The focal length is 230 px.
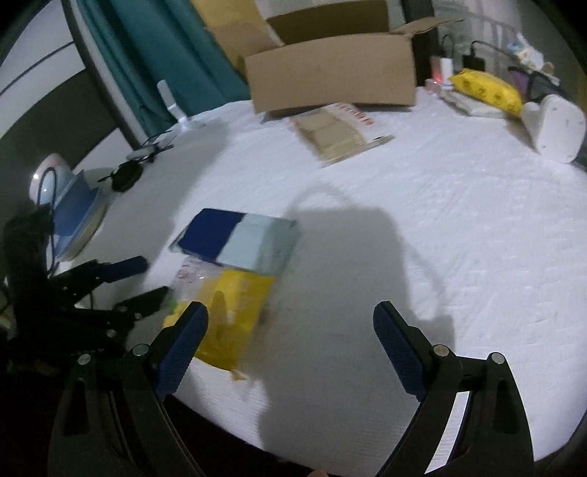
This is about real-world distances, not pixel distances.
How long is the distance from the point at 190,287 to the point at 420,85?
0.60 m

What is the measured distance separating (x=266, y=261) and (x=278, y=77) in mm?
304

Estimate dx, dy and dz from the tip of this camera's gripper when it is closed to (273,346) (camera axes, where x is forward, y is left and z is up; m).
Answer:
(0.003, 0.012, -0.031)

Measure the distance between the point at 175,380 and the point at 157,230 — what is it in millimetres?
235

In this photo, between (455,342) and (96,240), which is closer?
(455,342)

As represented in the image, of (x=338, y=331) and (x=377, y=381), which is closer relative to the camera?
(x=377, y=381)

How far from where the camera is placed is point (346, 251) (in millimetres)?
161

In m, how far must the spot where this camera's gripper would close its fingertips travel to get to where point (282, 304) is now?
0.02

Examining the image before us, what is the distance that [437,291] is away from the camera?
120 mm

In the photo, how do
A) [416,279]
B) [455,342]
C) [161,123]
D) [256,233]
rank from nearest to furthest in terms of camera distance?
[455,342], [416,279], [256,233], [161,123]

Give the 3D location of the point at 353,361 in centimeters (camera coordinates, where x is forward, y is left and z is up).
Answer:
(11.3, -3.6, -7.0)

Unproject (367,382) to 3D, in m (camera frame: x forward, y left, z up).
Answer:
(0.103, -0.043, -0.079)

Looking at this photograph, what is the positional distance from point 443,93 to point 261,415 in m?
0.51

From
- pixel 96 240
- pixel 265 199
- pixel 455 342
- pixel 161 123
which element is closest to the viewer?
pixel 455 342

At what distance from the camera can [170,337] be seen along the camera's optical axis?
0.07 metres

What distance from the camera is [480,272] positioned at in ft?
0.38

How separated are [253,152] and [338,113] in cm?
13.0

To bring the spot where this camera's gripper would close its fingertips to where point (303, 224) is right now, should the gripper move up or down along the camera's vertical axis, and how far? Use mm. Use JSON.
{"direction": "up", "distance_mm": 49}

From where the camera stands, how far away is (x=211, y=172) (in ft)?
0.99

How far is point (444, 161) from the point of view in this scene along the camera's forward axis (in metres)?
0.19

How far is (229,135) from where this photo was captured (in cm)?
37.8

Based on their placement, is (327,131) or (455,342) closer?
(455,342)

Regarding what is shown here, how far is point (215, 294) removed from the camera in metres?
0.13

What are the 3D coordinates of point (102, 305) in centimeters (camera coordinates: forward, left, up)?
(20.0, 23.3, -8.2)

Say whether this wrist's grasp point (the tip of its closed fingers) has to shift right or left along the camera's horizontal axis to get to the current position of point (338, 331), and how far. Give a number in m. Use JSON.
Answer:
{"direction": "right", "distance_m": 0.028}

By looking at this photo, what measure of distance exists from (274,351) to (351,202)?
0.441 feet

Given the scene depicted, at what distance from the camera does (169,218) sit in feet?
0.85
